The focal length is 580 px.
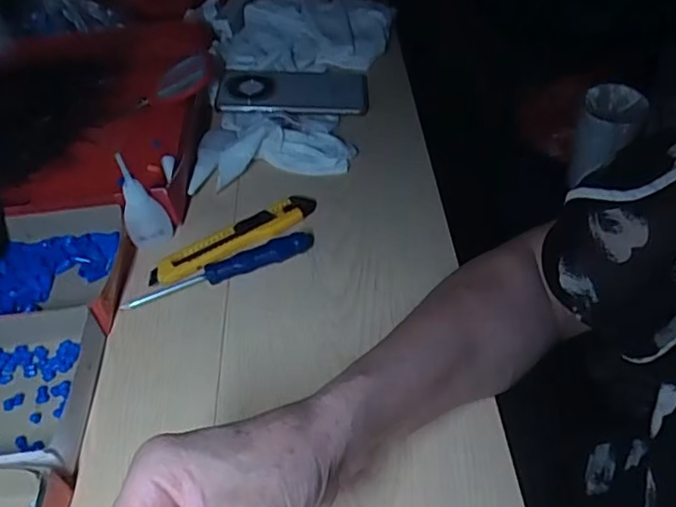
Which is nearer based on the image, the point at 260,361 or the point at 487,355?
the point at 487,355

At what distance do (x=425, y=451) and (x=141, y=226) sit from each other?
11.93 inches

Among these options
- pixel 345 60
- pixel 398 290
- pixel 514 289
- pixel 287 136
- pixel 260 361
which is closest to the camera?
pixel 514 289

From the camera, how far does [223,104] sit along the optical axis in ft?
2.072

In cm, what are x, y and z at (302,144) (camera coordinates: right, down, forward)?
(-3.5, -11.1, 59.9)

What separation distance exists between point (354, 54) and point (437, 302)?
43.4 cm

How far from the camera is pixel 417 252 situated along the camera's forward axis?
0.516 meters

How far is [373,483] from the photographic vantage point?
36.6 centimetres

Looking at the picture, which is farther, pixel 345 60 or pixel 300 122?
pixel 345 60

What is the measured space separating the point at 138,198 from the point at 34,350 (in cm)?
14.0

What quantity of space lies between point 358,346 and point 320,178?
201mm

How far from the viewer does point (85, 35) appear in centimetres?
75.4

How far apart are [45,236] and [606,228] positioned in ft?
1.519

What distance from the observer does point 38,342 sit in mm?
457

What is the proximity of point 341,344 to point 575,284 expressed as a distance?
0.182 m

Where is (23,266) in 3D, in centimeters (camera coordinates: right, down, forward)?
(-26.5, 1.1, 51.3)

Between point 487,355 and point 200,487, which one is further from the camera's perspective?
point 487,355

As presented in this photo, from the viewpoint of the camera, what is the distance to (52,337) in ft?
1.495

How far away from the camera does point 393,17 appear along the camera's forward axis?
0.741 meters

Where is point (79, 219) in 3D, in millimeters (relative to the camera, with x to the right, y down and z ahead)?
(-227, -30, 532)

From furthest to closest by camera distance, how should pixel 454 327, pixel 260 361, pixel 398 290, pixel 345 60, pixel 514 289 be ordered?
pixel 345 60
pixel 398 290
pixel 260 361
pixel 514 289
pixel 454 327

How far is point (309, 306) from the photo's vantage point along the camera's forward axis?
471 millimetres

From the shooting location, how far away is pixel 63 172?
598 mm
